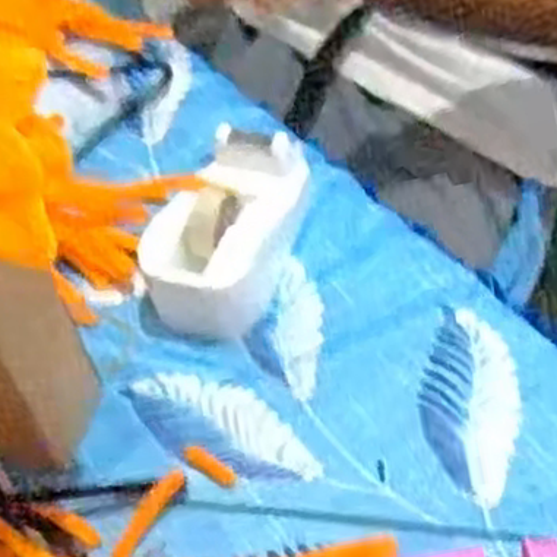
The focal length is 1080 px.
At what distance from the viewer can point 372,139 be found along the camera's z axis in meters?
0.859

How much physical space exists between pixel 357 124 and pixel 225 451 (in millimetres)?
452

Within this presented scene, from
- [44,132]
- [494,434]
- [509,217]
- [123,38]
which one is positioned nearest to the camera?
[44,132]

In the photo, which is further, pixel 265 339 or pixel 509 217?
pixel 509 217

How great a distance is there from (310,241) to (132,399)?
0.118 metres

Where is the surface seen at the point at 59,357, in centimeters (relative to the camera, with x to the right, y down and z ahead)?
(-9.0, 3.3, 45.0)

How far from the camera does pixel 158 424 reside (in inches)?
18.84

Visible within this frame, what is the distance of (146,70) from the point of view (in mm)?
629

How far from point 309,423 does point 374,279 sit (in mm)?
81

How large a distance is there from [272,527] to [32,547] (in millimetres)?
98

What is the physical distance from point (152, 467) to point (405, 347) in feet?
0.409

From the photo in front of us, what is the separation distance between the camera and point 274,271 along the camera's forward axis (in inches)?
20.66

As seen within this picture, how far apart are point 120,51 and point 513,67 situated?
1.192 ft

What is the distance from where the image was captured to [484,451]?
44.9cm

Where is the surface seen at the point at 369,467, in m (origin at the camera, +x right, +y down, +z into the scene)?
(0.039, 0.080, 0.452)

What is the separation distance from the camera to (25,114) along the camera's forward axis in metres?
0.349

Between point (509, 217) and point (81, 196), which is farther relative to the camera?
point (509, 217)

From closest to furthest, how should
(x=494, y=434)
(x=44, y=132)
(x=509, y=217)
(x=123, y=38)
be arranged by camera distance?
(x=44, y=132) → (x=494, y=434) → (x=123, y=38) → (x=509, y=217)

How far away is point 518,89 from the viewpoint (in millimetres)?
874

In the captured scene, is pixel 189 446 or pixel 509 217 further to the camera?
pixel 509 217

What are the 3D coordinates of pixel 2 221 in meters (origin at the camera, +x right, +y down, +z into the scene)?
(-0.082, -0.017, 0.330)

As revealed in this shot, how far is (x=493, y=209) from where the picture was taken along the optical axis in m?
0.859

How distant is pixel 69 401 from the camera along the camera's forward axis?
459 mm
